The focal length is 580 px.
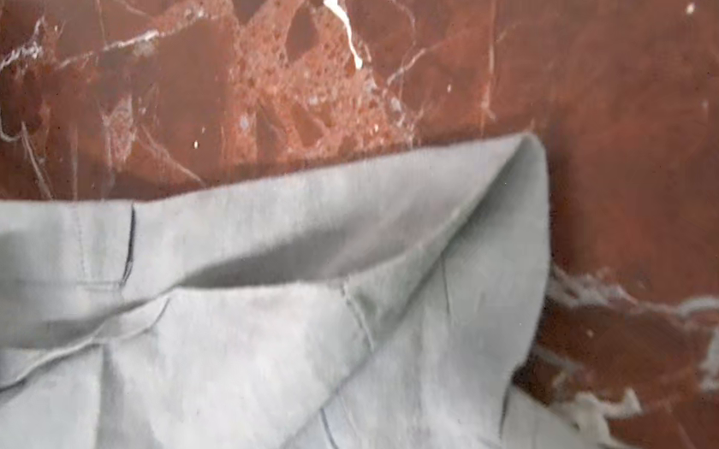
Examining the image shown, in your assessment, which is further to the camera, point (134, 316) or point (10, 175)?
point (10, 175)

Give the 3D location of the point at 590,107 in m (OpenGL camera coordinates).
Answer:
(0.053, 0.025, -0.136)

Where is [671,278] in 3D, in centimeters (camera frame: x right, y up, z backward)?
(6.6, -1.1, -12.3)

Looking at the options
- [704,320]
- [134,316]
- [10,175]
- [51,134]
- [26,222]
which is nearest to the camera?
[704,320]

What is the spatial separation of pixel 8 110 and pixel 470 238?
0.29m

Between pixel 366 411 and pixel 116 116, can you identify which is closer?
pixel 366 411

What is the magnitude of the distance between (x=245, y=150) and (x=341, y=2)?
0.06 meters

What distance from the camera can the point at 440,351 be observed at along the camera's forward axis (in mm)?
149

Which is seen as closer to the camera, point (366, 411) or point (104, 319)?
point (366, 411)

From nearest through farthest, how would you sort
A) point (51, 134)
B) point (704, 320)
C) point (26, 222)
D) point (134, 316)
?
point (704, 320)
point (134, 316)
point (26, 222)
point (51, 134)

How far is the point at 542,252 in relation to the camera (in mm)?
137

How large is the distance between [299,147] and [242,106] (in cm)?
3.3

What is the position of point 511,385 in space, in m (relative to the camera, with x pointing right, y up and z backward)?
(0.036, -0.037, -0.138)

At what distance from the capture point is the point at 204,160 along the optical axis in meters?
0.22

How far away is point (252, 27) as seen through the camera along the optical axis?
0.21 meters

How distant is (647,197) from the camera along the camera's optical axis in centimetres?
12.7

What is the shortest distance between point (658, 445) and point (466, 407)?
43 millimetres

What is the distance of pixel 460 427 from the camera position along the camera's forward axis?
144 mm

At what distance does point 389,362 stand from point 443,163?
0.05 meters

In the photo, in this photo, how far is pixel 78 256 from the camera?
0.774 feet

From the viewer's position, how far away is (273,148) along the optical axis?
198 millimetres

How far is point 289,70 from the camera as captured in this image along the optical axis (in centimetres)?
19.5

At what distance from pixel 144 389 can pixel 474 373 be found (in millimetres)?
123
